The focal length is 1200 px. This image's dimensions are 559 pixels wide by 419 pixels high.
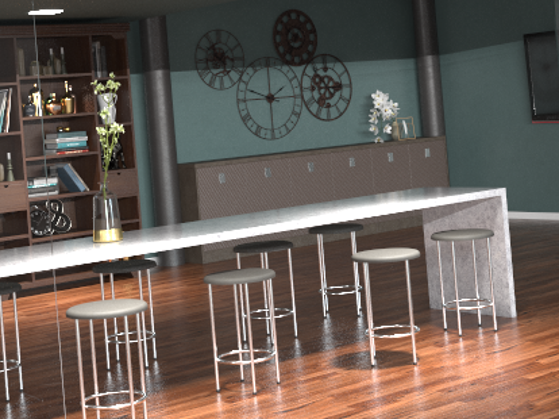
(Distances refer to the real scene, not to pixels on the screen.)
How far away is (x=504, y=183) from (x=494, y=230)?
498cm

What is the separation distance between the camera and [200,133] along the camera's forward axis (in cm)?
1033

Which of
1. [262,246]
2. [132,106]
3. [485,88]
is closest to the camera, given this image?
[262,246]

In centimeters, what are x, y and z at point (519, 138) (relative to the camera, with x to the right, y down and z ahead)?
(224, -67, 1126)

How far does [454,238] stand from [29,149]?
3.55m

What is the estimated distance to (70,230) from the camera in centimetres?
934

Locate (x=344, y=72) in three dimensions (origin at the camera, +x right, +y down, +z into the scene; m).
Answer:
(0.62, -1.30, 11.35)

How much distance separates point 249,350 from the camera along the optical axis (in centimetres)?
555

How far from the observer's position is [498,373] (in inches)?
210

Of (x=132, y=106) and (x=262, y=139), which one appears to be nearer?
(x=132, y=106)

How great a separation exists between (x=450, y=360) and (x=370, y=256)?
2.00 feet

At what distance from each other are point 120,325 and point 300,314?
1090 millimetres

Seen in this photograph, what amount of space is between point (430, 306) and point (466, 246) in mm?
484

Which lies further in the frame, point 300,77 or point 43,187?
point 300,77

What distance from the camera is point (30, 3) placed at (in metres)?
2.92

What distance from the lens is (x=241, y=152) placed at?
418 inches

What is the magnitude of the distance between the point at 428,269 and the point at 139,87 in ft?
12.5

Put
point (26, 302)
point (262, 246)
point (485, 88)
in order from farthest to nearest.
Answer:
point (485, 88) > point (262, 246) > point (26, 302)

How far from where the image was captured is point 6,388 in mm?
2913

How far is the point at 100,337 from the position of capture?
6961 millimetres

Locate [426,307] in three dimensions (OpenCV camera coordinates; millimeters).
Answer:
(852, 563, 7099)

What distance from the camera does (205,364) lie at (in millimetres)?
6008

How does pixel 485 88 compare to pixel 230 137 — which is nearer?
pixel 230 137
